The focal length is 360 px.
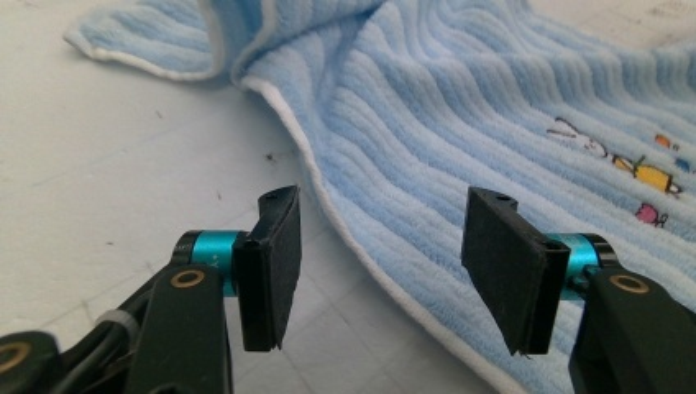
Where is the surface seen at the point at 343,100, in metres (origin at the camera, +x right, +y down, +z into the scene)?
(-0.002, -0.044, 0.164)

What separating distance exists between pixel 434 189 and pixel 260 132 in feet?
0.265

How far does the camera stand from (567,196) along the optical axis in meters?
0.150

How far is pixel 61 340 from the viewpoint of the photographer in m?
0.102

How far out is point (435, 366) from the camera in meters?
0.107

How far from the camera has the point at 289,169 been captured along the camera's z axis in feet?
0.484

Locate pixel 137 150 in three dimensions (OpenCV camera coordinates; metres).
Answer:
(-0.088, -0.019, 0.147)

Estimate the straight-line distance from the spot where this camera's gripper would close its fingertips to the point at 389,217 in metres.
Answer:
0.025

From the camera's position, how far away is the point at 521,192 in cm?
14.8

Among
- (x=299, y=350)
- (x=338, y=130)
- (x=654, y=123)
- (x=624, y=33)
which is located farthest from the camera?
(x=624, y=33)

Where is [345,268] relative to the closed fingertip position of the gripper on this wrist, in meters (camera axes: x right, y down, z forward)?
(-0.011, 0.017, 0.010)

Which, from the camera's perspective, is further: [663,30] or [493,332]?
[663,30]

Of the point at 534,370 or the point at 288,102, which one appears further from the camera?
the point at 288,102

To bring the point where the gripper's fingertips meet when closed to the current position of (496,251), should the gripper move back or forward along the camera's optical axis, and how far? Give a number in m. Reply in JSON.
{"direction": "back", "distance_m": 0.032}

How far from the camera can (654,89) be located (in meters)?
0.196

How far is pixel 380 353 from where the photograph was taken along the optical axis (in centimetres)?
10.8

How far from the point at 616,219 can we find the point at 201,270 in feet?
0.529

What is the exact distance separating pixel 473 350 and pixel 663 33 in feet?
0.981

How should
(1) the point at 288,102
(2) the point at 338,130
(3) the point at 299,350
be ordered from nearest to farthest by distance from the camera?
1. (3) the point at 299,350
2. (1) the point at 288,102
3. (2) the point at 338,130

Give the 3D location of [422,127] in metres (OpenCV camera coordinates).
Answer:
(0.035, -0.033, 0.168)

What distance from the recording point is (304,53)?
158 mm

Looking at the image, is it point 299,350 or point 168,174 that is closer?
point 299,350

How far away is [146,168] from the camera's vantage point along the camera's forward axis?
0.466 ft

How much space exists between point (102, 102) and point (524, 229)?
7.11 inches

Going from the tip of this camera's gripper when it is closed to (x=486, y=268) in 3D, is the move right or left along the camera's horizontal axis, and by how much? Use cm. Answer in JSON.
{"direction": "right", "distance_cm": 2.4}

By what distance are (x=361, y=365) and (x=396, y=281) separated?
0.030 meters

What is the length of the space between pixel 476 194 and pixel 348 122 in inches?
3.14
